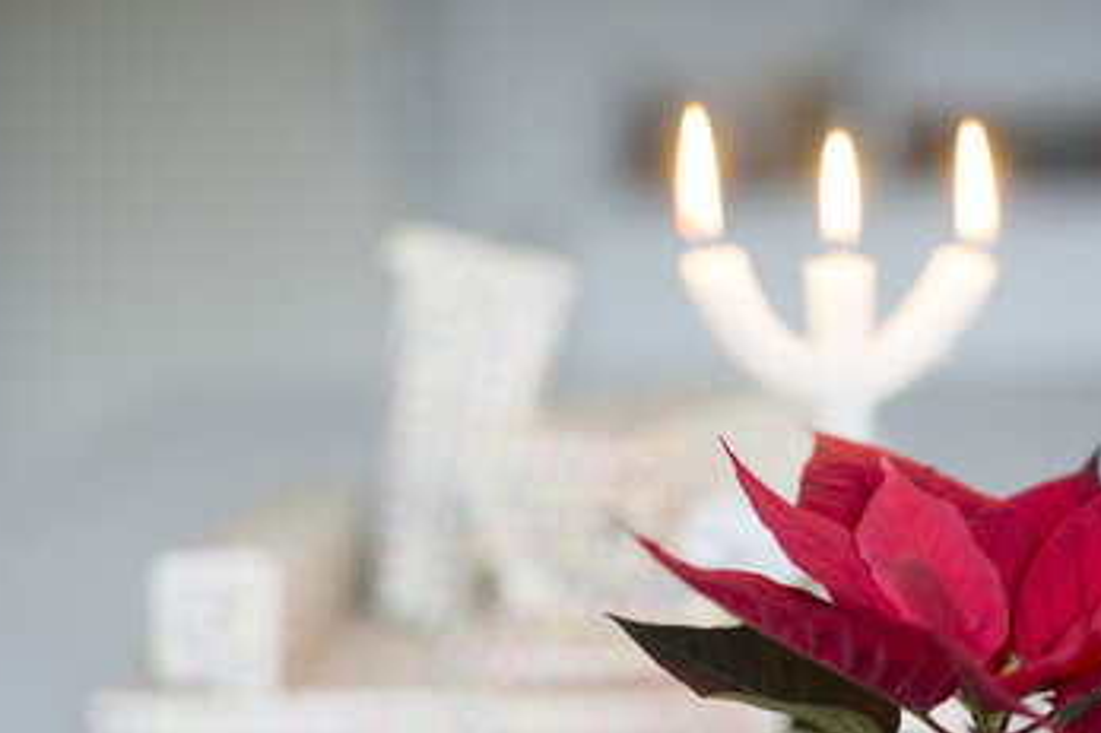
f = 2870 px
How far into the scene is the red poinsettia bract, counting from the camera?
A. 66.2 cm
B. 32.0 cm
C. 15.5 cm
D. 136.9 cm
Answer: A
How far away does pixel 448,512 sit from the point where this was shot?
A. 82.1 cm
B. 55.9 cm
C. 38.1 cm
D. 120.5 cm
Answer: D
How far is the candle holder at 817,379 from where the picture was taken?
A. 49.6 cm
B. 13.4 cm
C. 25.8 cm
D. 95.4 cm
Answer: D
Which is at less depth: pixel 512,344 or pixel 414,702?
A. pixel 414,702
B. pixel 512,344
Answer: A
Camera distance of the small white cube?
A. 103.9 cm
B. 167.7 cm
C. 270.7 cm
D. 64.3 cm
Answer: A
Is the gap between the camera and pixel 502,690 smaller than 300 cm?
A. No
B. Yes
Answer: B
